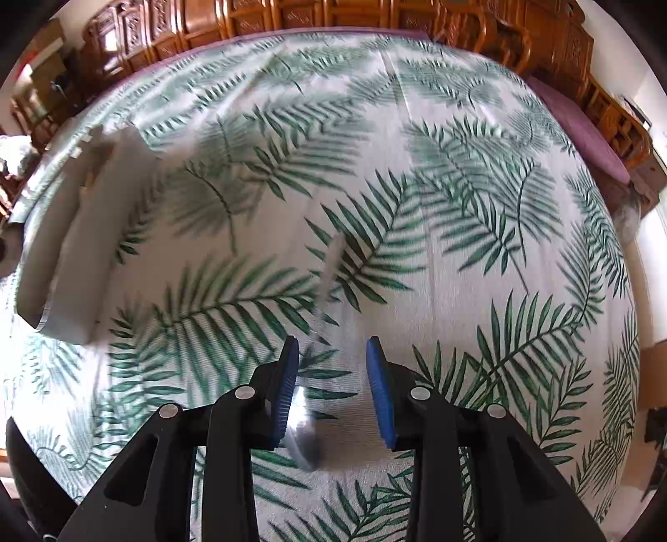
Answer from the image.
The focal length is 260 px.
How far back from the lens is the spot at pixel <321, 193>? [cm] approximately 17.5 cm
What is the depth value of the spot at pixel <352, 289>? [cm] approximately 14.9 cm
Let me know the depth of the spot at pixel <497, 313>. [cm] approximately 14.1 cm
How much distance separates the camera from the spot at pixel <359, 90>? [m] approximately 0.231 m
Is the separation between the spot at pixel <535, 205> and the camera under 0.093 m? no
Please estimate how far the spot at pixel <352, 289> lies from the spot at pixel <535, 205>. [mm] approximately 191 mm
